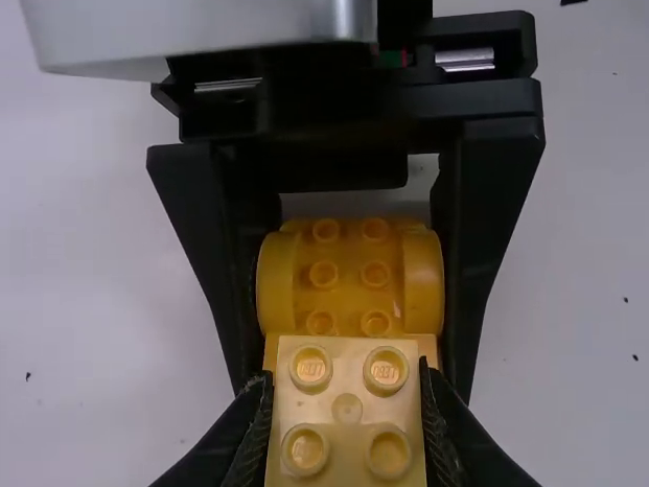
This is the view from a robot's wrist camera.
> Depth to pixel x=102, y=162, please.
around 19.8 cm
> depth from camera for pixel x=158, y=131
around 20.6 cm
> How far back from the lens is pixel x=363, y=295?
around 12.3 cm
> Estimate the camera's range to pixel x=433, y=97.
around 9.2 cm
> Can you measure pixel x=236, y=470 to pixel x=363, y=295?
around 6.8 cm
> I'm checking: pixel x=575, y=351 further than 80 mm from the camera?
yes
